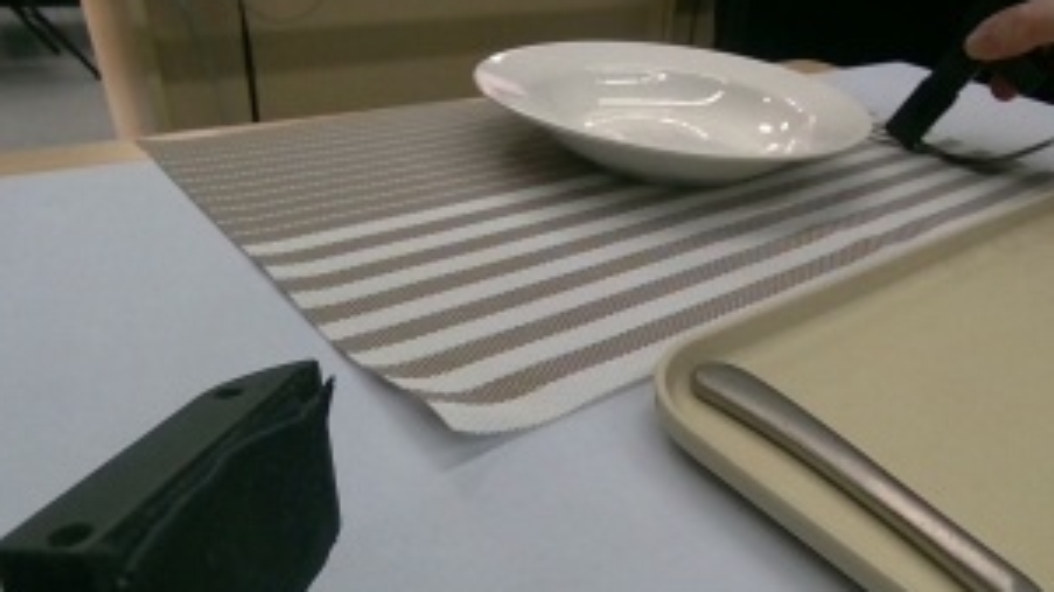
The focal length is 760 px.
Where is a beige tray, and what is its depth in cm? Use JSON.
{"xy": [950, 352], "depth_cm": 27.2}
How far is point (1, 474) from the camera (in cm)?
18.1
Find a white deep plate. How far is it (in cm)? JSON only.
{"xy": [684, 117], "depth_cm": 46.4}
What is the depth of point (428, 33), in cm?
157.8
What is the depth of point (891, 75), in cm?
67.1
